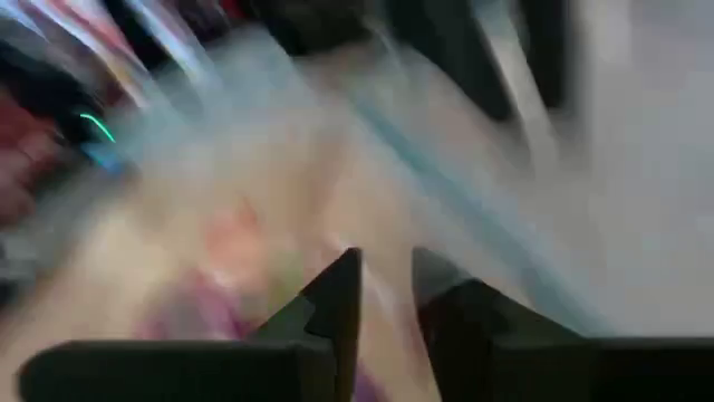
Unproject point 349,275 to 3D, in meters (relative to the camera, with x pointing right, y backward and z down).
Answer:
(-0.001, -0.086, 0.017)

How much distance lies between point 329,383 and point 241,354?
0.02m

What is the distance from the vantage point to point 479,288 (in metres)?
0.08

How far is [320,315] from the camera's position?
0.214ft

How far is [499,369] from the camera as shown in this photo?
56 mm

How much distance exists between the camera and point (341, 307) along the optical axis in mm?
69

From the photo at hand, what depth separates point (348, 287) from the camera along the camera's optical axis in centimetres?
7.9

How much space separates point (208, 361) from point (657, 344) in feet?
0.14

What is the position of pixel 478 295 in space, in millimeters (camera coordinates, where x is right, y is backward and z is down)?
(25, -74, 19)

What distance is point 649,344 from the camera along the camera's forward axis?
35 mm

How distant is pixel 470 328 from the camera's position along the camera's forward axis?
66 millimetres

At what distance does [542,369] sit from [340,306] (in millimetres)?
36

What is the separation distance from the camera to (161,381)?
35 millimetres

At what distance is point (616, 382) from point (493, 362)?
0.078ft

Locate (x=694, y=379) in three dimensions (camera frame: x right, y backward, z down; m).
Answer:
(0.034, -0.036, 0.017)

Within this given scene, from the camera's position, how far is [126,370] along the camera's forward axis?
3.5cm
